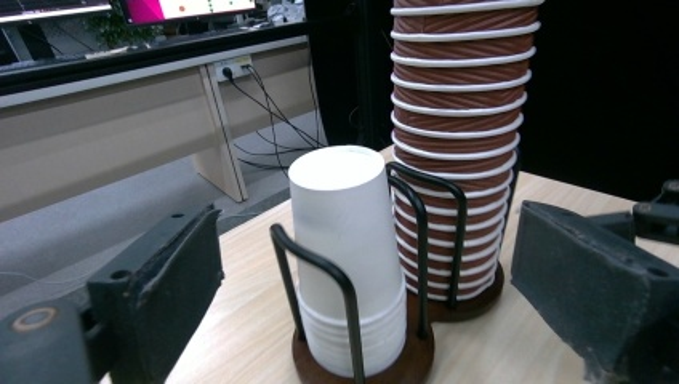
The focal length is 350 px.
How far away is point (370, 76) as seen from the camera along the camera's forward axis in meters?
1.30

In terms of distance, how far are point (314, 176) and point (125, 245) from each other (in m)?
1.66

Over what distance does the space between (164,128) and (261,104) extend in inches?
17.22

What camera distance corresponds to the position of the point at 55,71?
0.75 meters

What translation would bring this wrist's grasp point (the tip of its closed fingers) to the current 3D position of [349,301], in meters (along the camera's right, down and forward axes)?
(-0.004, 0.046, 0.057)

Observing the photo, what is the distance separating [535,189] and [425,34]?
0.32 m

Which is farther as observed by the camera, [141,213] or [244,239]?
[141,213]

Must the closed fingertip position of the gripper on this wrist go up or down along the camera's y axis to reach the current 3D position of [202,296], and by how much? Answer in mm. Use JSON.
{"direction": "down", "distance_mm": 18}

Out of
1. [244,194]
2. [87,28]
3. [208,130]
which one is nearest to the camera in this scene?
[208,130]

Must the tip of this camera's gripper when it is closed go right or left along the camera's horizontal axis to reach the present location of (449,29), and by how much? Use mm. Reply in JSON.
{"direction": "right", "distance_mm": 50}

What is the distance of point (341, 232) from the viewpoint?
0.18 meters

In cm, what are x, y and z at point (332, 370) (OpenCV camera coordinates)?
(-0.5, 12.2, 23.6)

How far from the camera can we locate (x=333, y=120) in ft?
5.09

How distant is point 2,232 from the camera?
1.69 meters

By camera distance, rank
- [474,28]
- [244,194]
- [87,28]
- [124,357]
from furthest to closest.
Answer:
[87,28]
[244,194]
[474,28]
[124,357]

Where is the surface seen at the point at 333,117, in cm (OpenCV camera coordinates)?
(-2.4, -33.2, 154.2)

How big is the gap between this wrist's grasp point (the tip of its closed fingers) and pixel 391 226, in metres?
0.09

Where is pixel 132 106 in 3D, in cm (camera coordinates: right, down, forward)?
(-77.8, -32.4, 129.6)

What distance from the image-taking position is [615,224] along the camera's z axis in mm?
181

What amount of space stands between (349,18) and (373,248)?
3.923ft

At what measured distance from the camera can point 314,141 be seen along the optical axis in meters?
2.14

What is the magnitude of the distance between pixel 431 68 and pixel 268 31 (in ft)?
3.22

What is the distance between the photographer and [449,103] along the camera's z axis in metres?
0.21

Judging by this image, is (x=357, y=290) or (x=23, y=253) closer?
(x=357, y=290)

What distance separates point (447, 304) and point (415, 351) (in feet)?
0.16

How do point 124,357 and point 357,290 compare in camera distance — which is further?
point 357,290

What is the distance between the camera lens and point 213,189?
1.89 m
